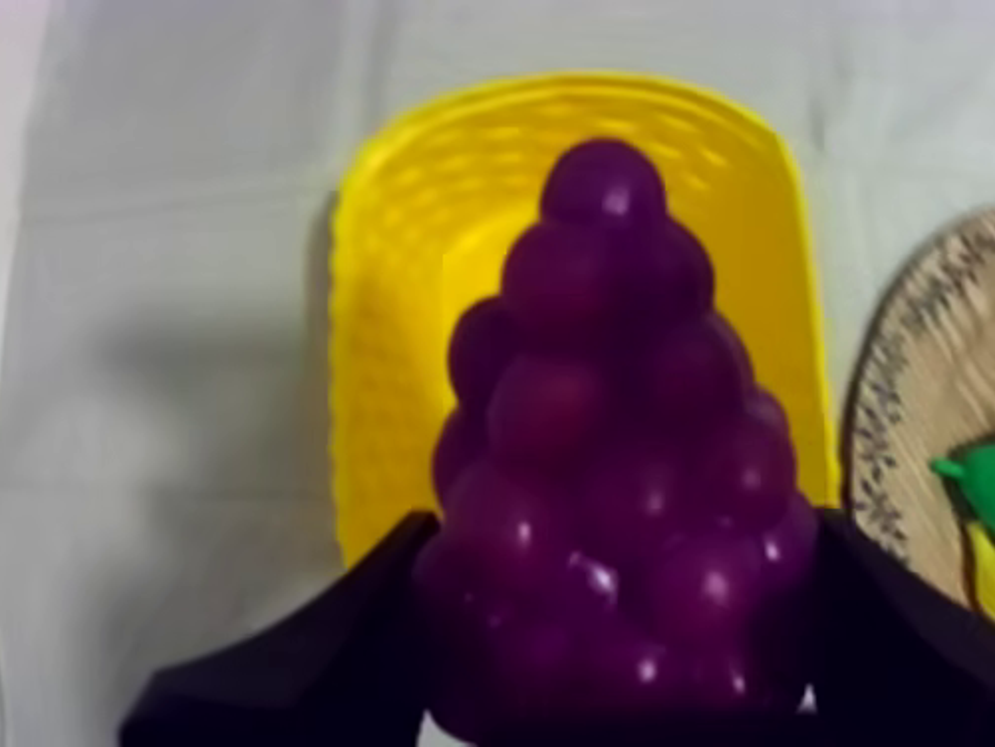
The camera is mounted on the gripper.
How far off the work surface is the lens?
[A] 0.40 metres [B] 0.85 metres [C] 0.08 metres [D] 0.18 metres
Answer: [A] 0.40 metres
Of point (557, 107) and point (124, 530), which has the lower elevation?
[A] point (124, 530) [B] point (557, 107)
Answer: [A] point (124, 530)
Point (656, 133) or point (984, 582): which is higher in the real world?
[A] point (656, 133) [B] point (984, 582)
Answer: [A] point (656, 133)
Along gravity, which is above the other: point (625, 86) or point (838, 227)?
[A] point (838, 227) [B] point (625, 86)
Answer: [B] point (625, 86)
